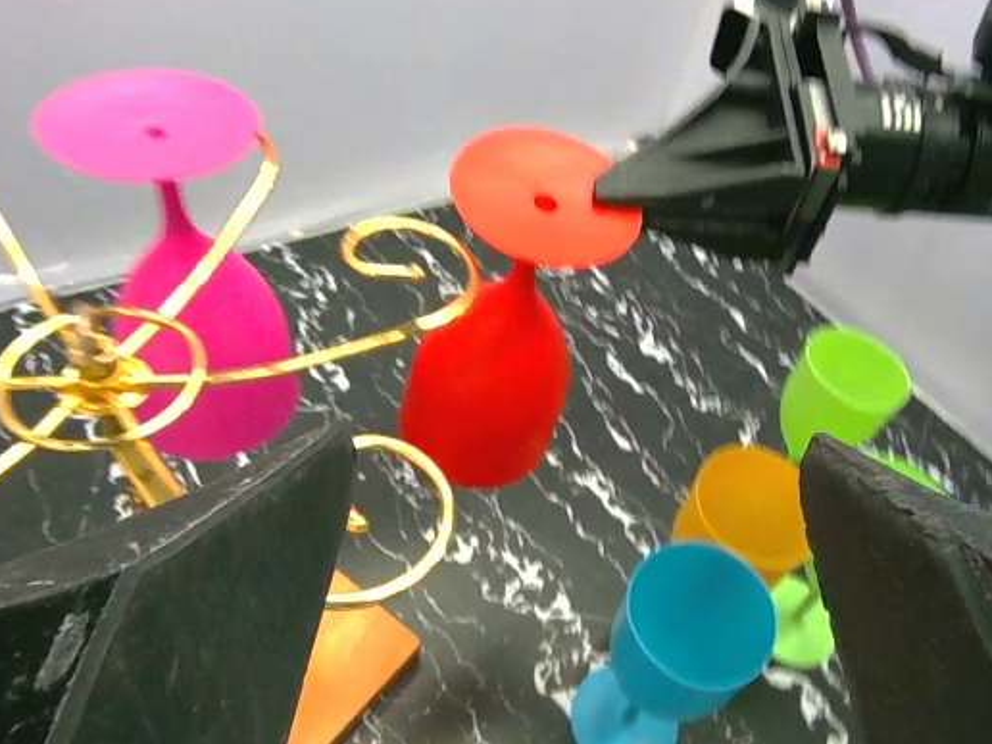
Question: The distance from the gripper fingertips to the thin disc near (545, 197) is what?
a) 16.0 cm b) 10.5 cm
Answer: a

